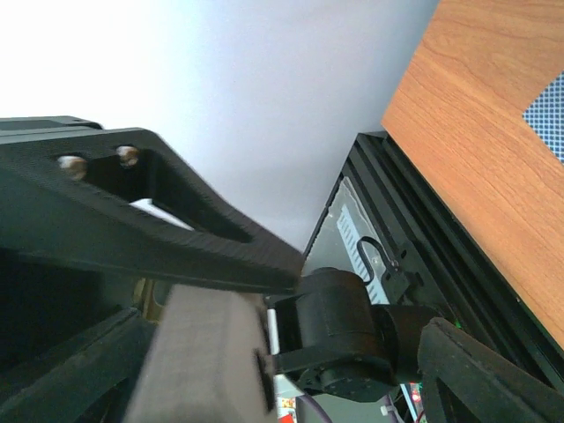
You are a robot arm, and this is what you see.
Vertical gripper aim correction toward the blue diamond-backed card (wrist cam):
up
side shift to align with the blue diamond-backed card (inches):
right: 7.0
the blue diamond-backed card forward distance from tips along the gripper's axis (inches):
6.9
